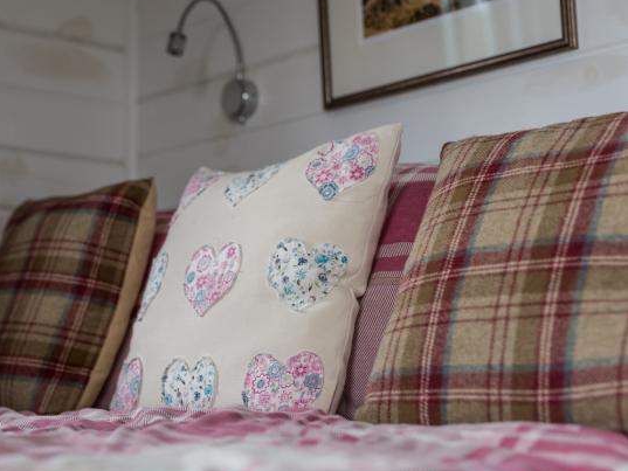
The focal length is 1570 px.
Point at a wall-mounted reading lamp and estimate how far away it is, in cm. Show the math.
Pixel: (235, 87)
Edge pixels: (187, 5), (250, 115)
Size in the image = √((250 - 187)² + (115 - 5)²) = 127 px
True size ≈ 24.5 cm
Distance = focal length · true size / size in the image = 1570 · 24.5 / 127 = 302.9 cm
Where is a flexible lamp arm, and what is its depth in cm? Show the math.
Pixel: (181, 37)
Edge pixels: (180, 18), (245, 61)
Size in the image = √((245 - 180)² + (61 - 18)²) = 78 px
True size ≈ 14.9 cm
Distance = focal length · true size / size in the image = 1570 · 14.9 / 78 = 299.9 cm
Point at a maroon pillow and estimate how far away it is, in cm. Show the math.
Pixel: (378, 283)
Edge pixels: (99, 407), (436, 171)
Size in the image = √((436 - 99)² + (407 - 171)²) = 411 px
True size ≈ 58.4 cm
Distance = focal length · true size / size in the image = 1570 · 58.4 / 411 = 223.1 cm
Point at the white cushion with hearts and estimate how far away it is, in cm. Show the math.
Pixel: (262, 282)
Edge pixels: (150, 406), (388, 125)
Size in the image = √((388 - 150)² + (406 - 125)²) = 368 px
True size ≈ 52.6 cm
Distance = focal length · true size / size in the image = 1570 · 52.6 / 368 = 224.4 cm
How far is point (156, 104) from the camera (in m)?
3.31
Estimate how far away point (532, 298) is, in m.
1.93
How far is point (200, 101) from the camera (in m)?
3.17
